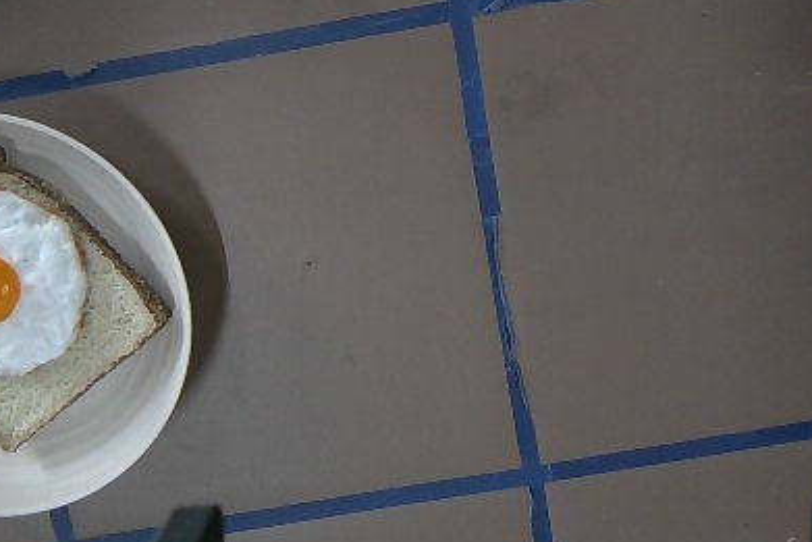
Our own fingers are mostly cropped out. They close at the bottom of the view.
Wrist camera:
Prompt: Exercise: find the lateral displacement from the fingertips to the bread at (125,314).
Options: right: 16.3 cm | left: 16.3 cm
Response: left: 16.3 cm

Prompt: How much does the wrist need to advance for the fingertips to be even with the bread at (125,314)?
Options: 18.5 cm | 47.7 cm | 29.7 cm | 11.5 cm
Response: 29.7 cm

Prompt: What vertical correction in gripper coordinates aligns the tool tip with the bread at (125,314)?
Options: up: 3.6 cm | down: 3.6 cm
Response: down: 3.6 cm

